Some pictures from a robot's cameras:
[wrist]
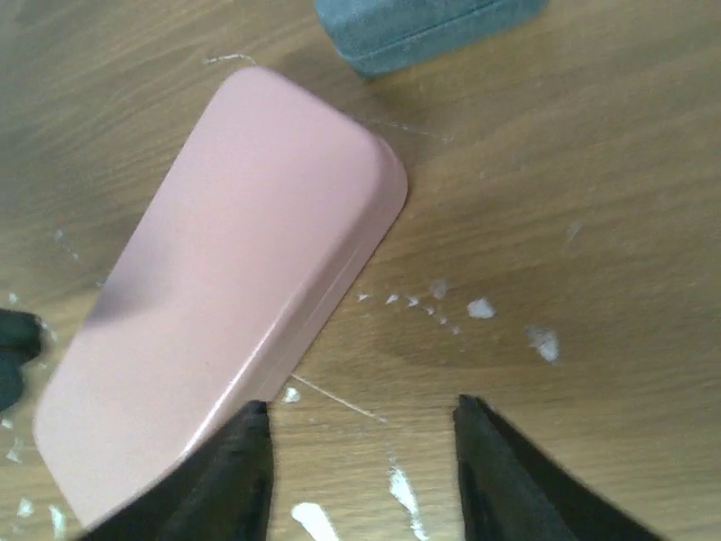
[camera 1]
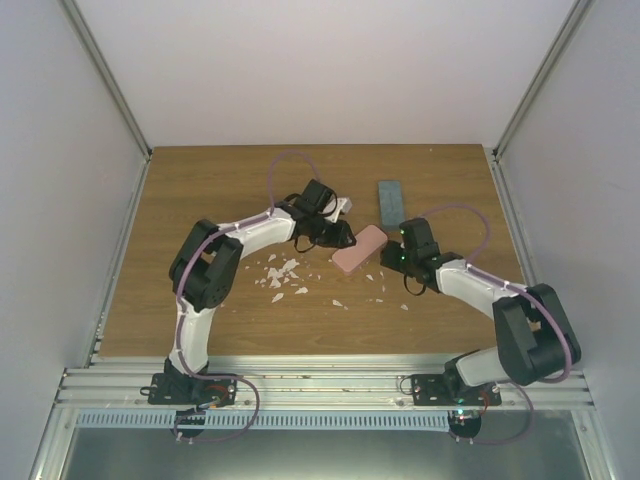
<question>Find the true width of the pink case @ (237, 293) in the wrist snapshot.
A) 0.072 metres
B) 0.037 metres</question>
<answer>A</answer>
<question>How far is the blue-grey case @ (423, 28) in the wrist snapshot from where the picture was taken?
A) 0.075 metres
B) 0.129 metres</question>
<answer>B</answer>
